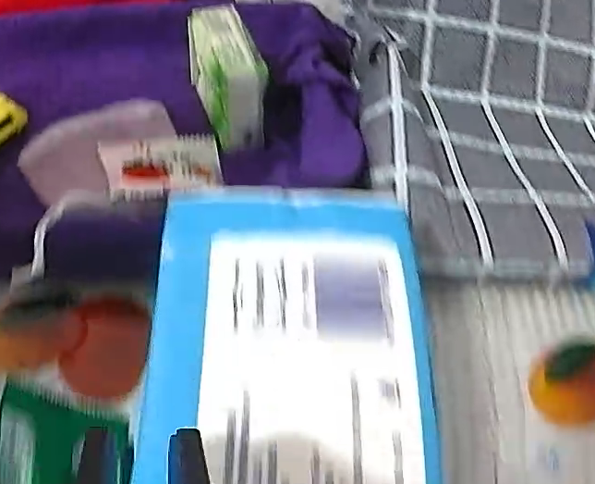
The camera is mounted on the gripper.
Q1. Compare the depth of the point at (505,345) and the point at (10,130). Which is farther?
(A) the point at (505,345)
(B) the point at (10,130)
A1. B

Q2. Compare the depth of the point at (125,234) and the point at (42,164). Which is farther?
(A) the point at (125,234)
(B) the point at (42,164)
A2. B

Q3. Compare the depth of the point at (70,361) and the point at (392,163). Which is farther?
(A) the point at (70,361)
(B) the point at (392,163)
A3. B

